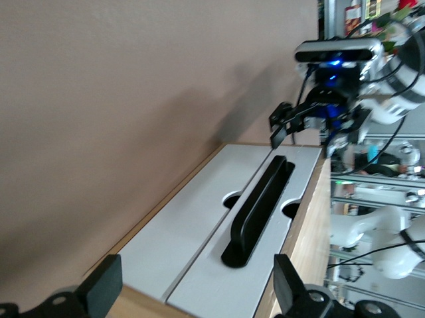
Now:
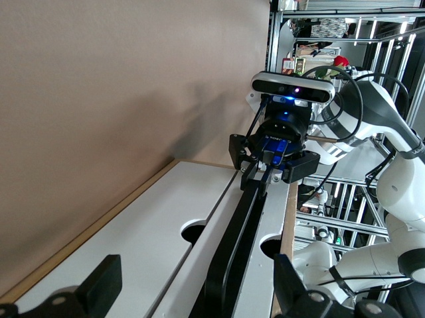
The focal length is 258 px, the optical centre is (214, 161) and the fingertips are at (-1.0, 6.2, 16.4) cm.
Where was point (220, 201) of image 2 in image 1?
[255, 175]
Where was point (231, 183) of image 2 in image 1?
[266, 158]
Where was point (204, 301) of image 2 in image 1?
[232, 246]
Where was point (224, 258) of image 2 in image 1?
[243, 216]
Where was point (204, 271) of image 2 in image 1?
[231, 226]
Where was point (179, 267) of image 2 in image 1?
[219, 226]
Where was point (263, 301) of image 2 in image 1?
[275, 247]
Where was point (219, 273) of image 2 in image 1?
[239, 226]
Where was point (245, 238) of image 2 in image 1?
[268, 203]
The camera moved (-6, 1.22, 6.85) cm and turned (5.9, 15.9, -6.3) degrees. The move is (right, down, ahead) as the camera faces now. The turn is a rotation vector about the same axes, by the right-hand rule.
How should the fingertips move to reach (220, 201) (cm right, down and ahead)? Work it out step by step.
Match in image 1: (255, 175)
Lens distortion: small
With the camera's turn undone = (255, 175) rotated by (-5.9, -15.9, 6.3) degrees = (180, 202)
Shift in x = 180 - 220 = -40 px
Pixels from centre = 180 - 214 = -34 px
Depth = (focal length × move right - pixels from centre × move ahead) / shift = (258 × (-6) - (-34) × 6.85) / (-40) = (-1548 - (-232.9)) / (-40) = -1315.1 / (-40) = 32.9 cm
Right of the camera = (x - centre x) × depth / focal length = (220 - 214) × 32.9 / 258 = 0.8 cm
Down from the camera = (y - centre y) × depth / focal length = (201 - 161) × 32.9 / 258 = 5.1 cm
From the fingertips = (right, down, depth) - fingertips = (0.8, 5.1, 32.9) - (-1.0, 6.2, 16.4) = (1.8, -1.1, 16.5) cm
Would the fingertips close on that exact spot? no
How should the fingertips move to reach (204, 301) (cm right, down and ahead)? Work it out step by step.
Match in image 1: (232, 246)
Lens distortion: small
With the camera's turn undone = (232, 246) rotated by (-5.9, -15.9, 6.3) degrees = (147, 277)
Shift in x = 147 - 204 = -57 px
Pixels from centre = 147 - 214 = -67 px
Depth = (focal length × move right - pixels from centre × move ahead) / shift = (258 × (-6) - (-67) × 6.85) / (-57) = (-1548 - (-458.95)) / (-57) = -1089.05 / (-57) = 19.1 cm
Right of the camera = (x - centre x) × depth / focal length = (204 - 214) × 19.1 / 258 = -0.7 cm
Down from the camera = (y - centre y) × depth / focal length = (301 - 161) × 19.1 / 258 = 10.4 cm
From the fingertips = (right, down, depth) - fingertips = (-0.7, 10.4, 19.1) - (-1.0, 6.2, 16.4) = (0.3, 4.2, 2.7) cm
Would the fingertips close on that exact spot? no
